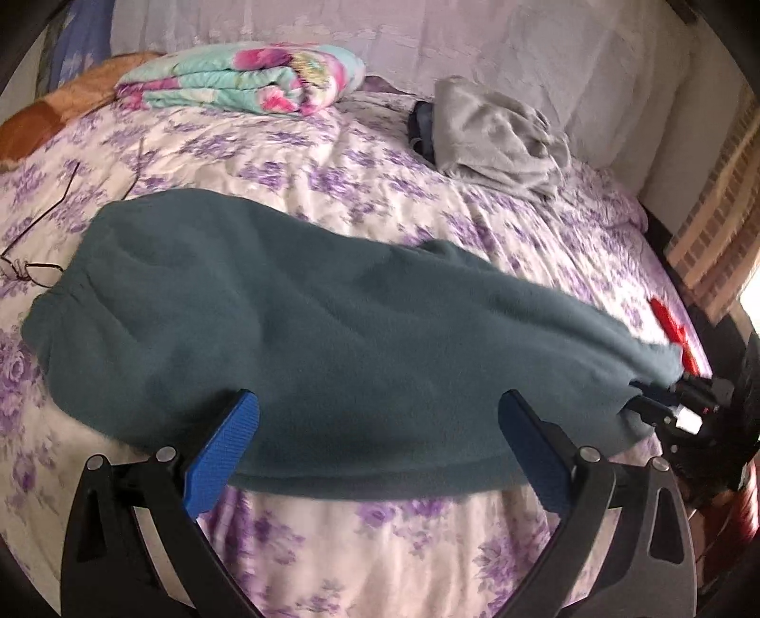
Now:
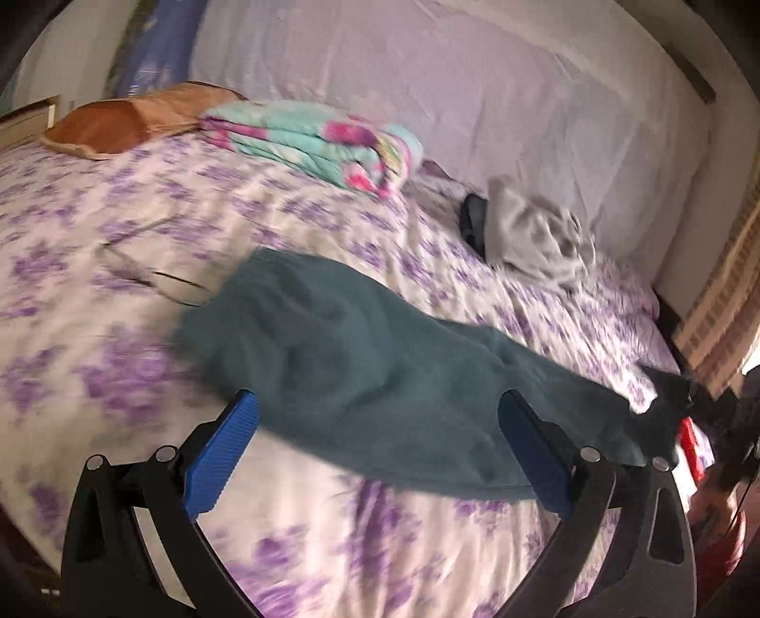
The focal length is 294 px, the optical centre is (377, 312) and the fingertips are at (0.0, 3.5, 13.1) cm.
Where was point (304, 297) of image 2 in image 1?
[145, 247]
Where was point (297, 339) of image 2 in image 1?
[139, 303]
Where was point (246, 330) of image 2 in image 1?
[80, 307]
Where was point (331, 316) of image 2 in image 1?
[180, 262]
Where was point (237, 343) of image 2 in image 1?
[63, 326]
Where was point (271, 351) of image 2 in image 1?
[110, 325]
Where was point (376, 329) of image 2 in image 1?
[245, 264]
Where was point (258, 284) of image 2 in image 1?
[95, 246]
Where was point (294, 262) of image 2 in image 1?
[137, 207]
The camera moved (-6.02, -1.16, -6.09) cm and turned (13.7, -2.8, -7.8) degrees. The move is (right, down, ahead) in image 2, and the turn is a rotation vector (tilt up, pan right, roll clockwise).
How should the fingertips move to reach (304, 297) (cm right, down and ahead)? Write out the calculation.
In image 1: (145, 247)
Lens distortion: too large to triangulate
Depth ≈ 17.4 cm
Right of the camera = (x - centre x) · depth / focal length = (304 - 377) · 17.4 / 294 = -4.3 cm
Down from the camera = (y - centre y) · depth / focal length = (297 - 312) · 17.4 / 294 = -0.9 cm
Offset = (right, down, depth) - fingertips = (-4.3, -0.9, 17.4) - (0.0, 3.5, 13.1) = (-4.3, -4.4, 4.3) cm
If I closed now, would that point be between the fingertips? no
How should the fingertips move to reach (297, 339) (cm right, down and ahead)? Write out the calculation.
In image 1: (139, 303)
Lens distortion: too large to triangulate
Depth ≈ 15.7 cm
Right of the camera = (x - centre x) · depth / focal length = (297 - 377) · 15.7 / 294 = -4.3 cm
Down from the camera = (y - centre y) · depth / focal length = (339 - 312) · 15.7 / 294 = 1.4 cm
Offset = (right, down, depth) - fingertips = (-4.3, 1.4, 15.7) - (0.0, 3.5, 13.1) = (-4.3, -2.1, 2.6) cm
If I closed now, would that point be between the fingertips? no
